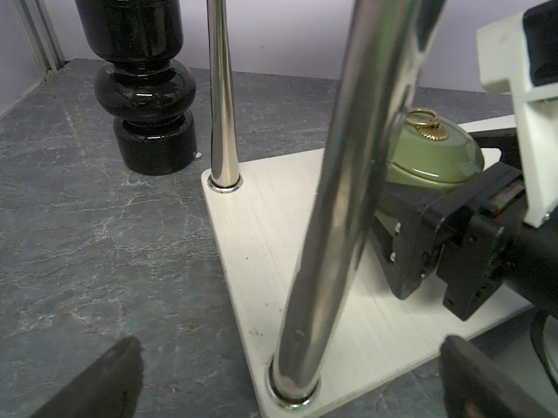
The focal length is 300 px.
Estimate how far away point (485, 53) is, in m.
0.140
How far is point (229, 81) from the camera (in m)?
0.212
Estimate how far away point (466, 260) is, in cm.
15.1
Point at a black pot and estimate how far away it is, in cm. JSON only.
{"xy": [145, 85], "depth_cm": 30.6}
